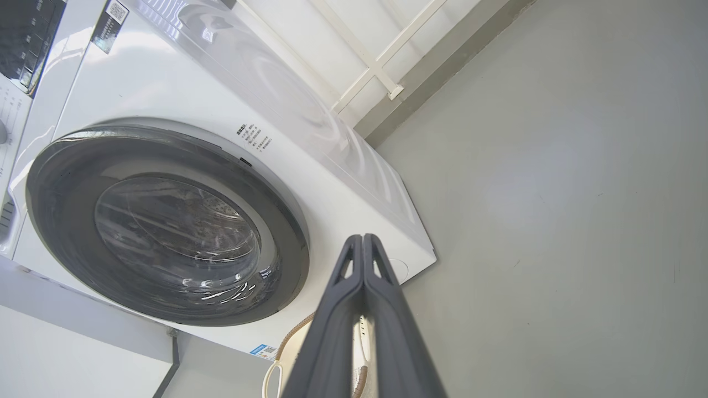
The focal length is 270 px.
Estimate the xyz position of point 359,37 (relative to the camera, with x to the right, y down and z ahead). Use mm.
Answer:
(26, -617, 1039)

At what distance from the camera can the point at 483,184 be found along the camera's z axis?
2.133 feet

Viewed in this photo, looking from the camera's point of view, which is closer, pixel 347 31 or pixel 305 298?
pixel 305 298

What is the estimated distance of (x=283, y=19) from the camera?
0.970 metres

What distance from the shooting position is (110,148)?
348mm

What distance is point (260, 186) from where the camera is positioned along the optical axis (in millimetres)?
392

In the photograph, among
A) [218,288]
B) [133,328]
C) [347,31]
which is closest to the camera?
[218,288]

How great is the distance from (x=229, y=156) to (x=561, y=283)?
533 millimetres

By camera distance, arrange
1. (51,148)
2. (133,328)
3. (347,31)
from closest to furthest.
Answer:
(51,148) < (347,31) < (133,328)

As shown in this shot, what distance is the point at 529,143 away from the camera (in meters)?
0.614

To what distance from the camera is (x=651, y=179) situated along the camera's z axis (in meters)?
0.395

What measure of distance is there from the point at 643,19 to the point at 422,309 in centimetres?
81.6

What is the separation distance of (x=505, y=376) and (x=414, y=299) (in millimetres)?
231

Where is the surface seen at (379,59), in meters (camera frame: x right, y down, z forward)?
(0.105, -0.542, 1.058)

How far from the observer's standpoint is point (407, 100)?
1067 mm

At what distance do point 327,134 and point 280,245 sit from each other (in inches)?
9.13

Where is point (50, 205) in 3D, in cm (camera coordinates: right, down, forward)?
(-47.2, 1.3, 39.9)

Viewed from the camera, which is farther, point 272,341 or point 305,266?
point 272,341

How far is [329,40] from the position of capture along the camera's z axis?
40.27 inches

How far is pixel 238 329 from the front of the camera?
2.171 feet

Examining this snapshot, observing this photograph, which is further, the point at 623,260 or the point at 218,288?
the point at 218,288

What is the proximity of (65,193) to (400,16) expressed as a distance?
3.649 feet

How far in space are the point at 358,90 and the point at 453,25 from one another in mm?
466
